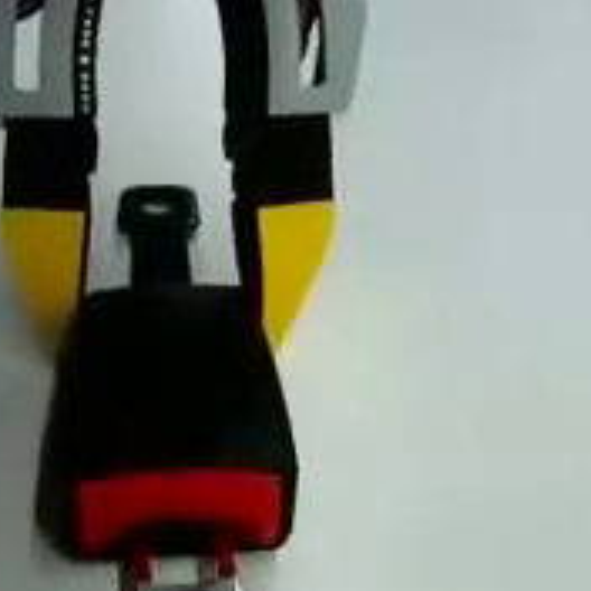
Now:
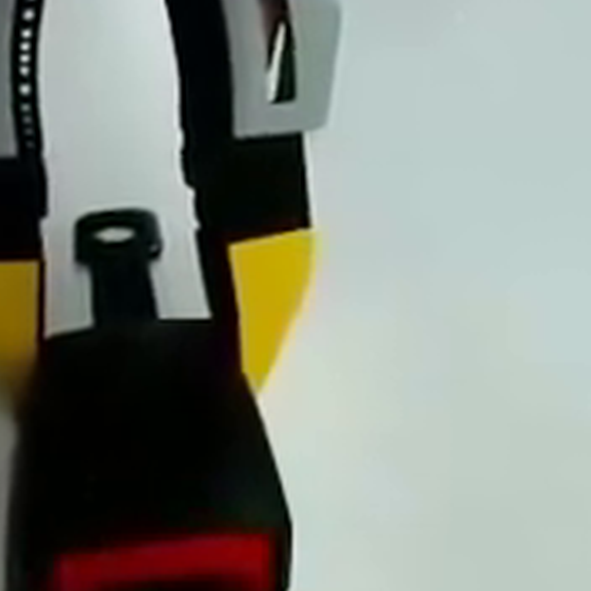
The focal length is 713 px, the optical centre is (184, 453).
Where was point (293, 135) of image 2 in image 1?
[321, 116]
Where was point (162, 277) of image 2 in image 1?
[198, 248]
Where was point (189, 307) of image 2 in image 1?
[221, 274]
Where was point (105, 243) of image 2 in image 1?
[146, 214]
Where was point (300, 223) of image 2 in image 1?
[324, 194]
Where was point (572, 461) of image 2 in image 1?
[573, 443]
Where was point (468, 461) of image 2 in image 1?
[473, 434]
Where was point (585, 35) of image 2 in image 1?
out of view
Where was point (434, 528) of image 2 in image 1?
[436, 491]
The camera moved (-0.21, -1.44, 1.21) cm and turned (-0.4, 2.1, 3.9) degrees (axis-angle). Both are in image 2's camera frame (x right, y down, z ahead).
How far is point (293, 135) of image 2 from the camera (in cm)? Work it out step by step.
Match in image 1: (321, 116)
Lens distortion: too large to triangulate
Depth by eye ≈ 15.3 cm
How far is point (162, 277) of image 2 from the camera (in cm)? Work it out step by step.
Match in image 1: (198, 248)
Lens distortion: small
Corrected for the turn = (198, 248) rotated by (0.4, -2.1, -3.9) degrees = (158, 243)
Shift in y = 243 - 277 = -34 px
Pixels from centre = 243 - 453 = -210 px
Depth = (focal length * move down - pixels from centre * move ahead) / shift = (713 * (-1.44) - (-210) * 1.21) / (-34) = (-1026.72 - (-254.1)) / (-34) = -772.62 / (-34) = 22.7 cm
